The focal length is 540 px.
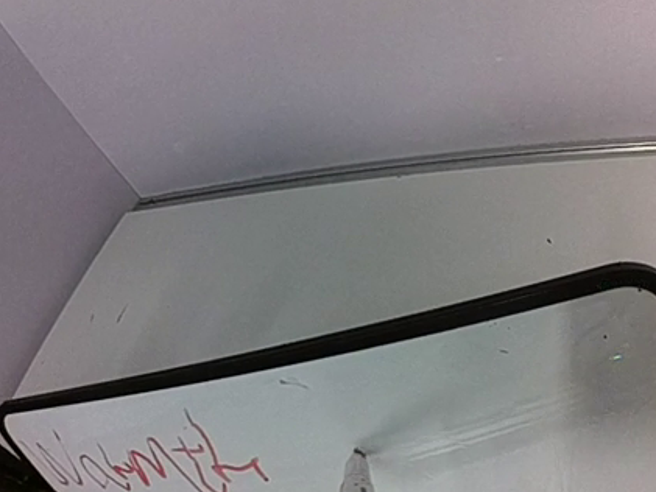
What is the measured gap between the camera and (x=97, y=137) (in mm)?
768

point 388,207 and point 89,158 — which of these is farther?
point 89,158

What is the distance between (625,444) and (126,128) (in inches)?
29.00

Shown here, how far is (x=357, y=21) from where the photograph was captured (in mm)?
485

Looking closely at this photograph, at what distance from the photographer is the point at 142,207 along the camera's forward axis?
2.686 ft

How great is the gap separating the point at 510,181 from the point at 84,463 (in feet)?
1.370

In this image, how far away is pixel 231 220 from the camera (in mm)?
650

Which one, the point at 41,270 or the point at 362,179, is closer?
the point at 362,179

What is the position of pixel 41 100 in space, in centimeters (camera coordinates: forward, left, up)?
(70.6, 42.7, 21.9)

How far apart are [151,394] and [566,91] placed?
1.460ft

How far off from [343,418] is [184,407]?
59 millimetres

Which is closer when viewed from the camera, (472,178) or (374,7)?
(374,7)

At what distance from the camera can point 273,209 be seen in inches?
24.64

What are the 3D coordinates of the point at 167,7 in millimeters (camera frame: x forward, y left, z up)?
(542, 180, 266)

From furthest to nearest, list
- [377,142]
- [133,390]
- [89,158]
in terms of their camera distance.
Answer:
[89,158]
[377,142]
[133,390]

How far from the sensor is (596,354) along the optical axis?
0.445 ft

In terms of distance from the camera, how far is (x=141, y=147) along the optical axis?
0.753 metres

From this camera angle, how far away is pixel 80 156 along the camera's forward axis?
76.6 cm

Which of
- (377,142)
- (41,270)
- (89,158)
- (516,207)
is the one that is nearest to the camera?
(516,207)

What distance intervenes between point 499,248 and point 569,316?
1.018 feet

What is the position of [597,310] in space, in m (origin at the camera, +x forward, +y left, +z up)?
(0.130, -0.072, -0.017)

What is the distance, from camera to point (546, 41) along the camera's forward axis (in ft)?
1.406

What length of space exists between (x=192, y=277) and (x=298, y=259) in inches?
5.66
